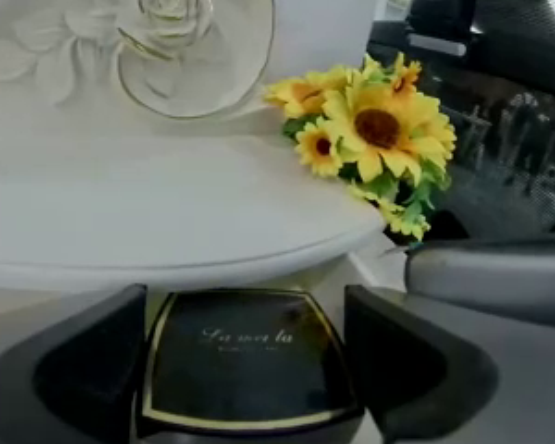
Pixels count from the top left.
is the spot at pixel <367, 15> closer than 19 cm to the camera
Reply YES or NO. NO
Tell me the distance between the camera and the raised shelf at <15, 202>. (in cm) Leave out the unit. 10.5
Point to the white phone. not in this picture
